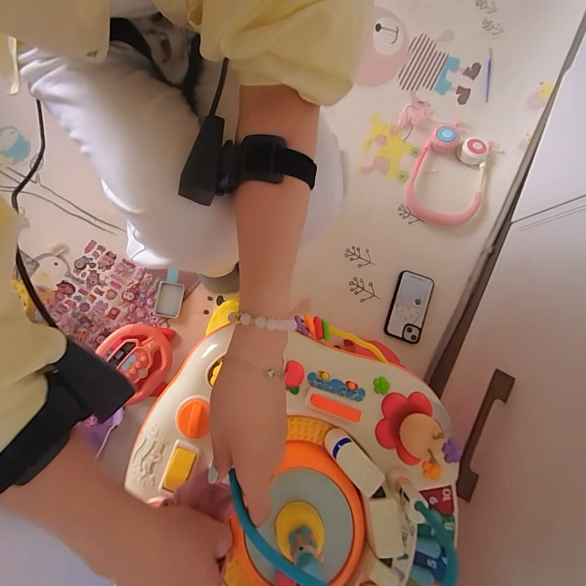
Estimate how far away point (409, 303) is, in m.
0.690
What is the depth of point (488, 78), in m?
0.835
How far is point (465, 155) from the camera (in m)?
0.734
